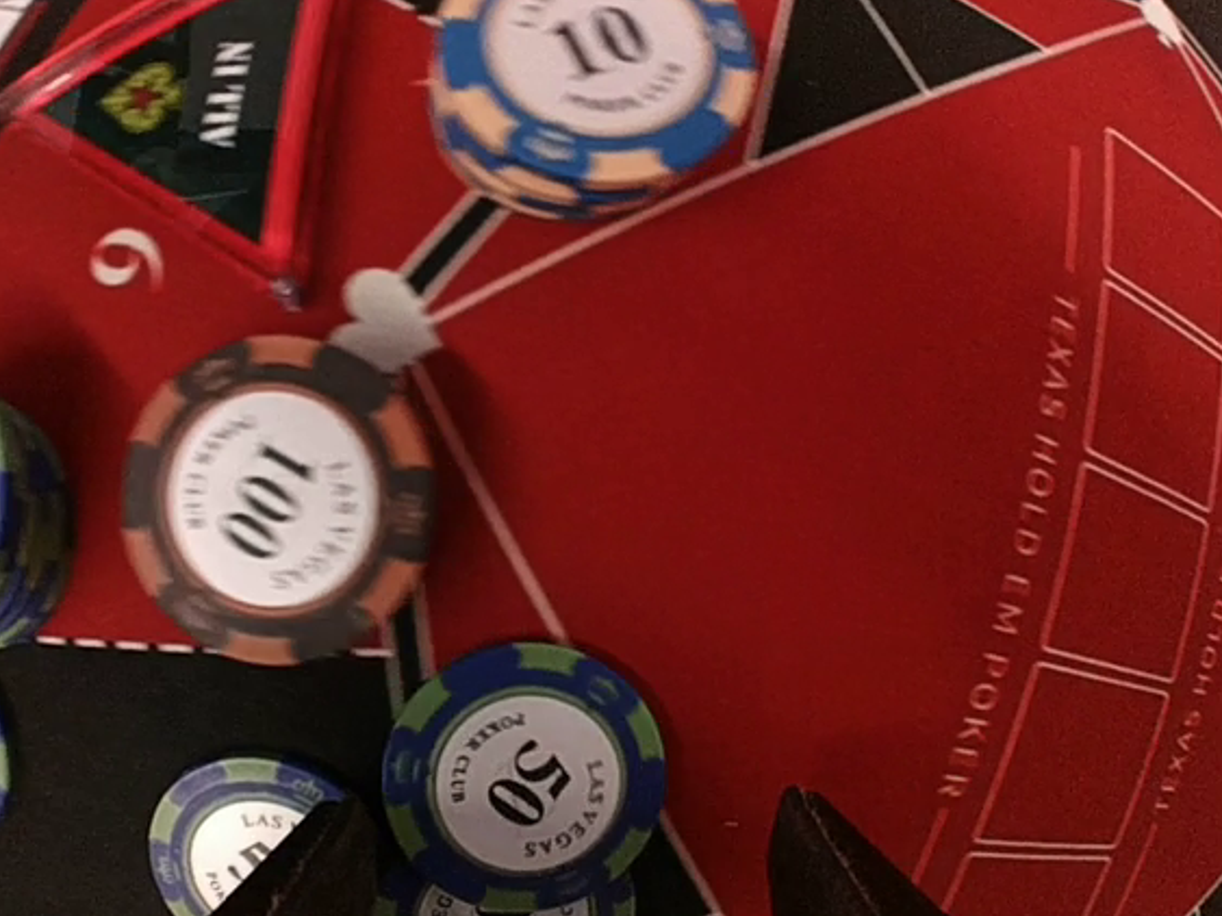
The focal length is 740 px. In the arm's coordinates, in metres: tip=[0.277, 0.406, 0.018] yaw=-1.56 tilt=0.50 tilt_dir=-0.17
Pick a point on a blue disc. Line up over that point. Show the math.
Blue disc: at (524, 765)
Where the gripper would land: (568, 831)
Offset right in the image ≈ -0.006 m
Offset up in the image ≈ 0.010 m
Image right, in the arm's axes = (cos(yaw), sin(yaw)) = (cos(-1.56), sin(-1.56)) = (0.011, -1.000)
Image up, in the arm's axes = (-sin(yaw), cos(yaw)) = (1.000, 0.011)
Move = offset right × image right + offset up × image up = -0.006 × (0.011, -1.000) + 0.010 × (1.000, 0.011) = (0.010, 0.006) m
Goal = tip + move = (0.277, 0.406) + (0.010, 0.006) = (0.287, 0.412) m
Length of the move = √(0.010² + 0.006²) = 0.012 m
Lined up already (within 0.02 m)? 0.012 < 0.02, so yes
